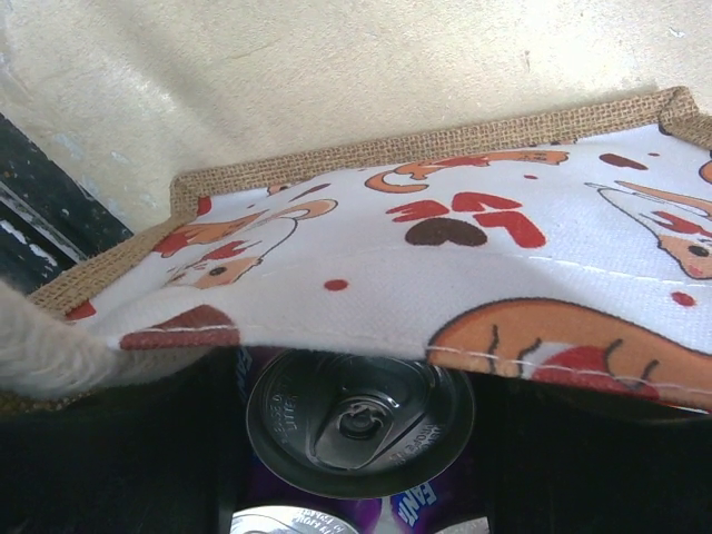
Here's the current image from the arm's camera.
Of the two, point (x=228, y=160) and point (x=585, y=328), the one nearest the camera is point (x=585, y=328).
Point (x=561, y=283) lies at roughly 7 cm from the camera.
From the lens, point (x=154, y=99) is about 18 cm away.
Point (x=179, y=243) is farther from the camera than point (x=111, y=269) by 2 cm.
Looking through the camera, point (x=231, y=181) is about 19 cm away.
